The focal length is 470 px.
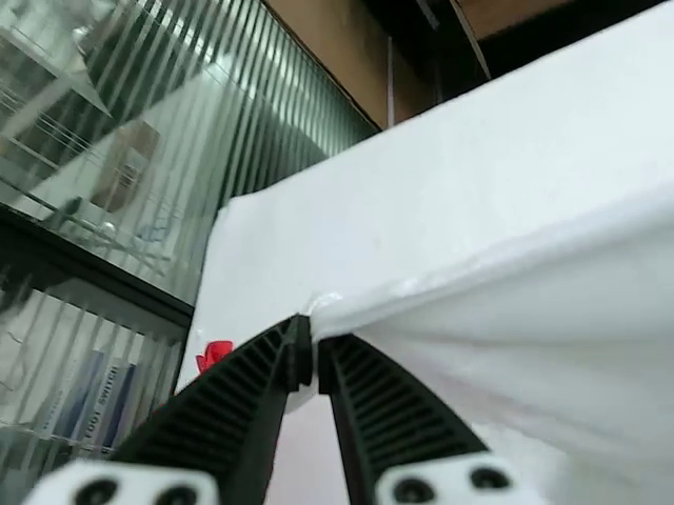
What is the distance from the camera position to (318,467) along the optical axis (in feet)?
1.43

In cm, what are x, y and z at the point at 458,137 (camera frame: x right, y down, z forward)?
(14.0, -13.4, 54.6)

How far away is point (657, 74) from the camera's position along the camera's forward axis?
438 millimetres

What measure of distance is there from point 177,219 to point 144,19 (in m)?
0.45

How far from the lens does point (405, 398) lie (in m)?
0.10

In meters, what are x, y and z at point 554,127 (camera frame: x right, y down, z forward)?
(0.216, -0.126, 0.475)

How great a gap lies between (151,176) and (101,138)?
0.315ft

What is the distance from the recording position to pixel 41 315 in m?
0.63

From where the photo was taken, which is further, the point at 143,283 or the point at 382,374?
the point at 143,283

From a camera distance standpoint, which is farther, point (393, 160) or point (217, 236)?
point (217, 236)

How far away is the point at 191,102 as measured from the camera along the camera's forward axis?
1006 millimetres

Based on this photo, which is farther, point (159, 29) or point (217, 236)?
point (159, 29)

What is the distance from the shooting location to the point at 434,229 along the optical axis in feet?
1.63

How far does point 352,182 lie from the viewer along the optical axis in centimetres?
62.0

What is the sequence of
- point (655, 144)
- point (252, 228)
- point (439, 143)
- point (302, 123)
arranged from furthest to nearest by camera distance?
point (302, 123)
point (252, 228)
point (439, 143)
point (655, 144)

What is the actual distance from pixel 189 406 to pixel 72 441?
0.65m

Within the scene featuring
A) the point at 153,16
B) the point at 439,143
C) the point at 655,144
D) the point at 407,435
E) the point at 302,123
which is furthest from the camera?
the point at 302,123

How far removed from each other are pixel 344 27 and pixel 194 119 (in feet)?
3.79

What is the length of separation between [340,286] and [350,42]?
163.7 centimetres

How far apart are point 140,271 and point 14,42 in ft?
1.28

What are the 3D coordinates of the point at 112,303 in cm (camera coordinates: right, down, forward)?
(-31.0, 6.8, 66.0)

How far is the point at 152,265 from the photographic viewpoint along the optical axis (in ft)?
2.50

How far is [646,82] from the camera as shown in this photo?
0.44 metres
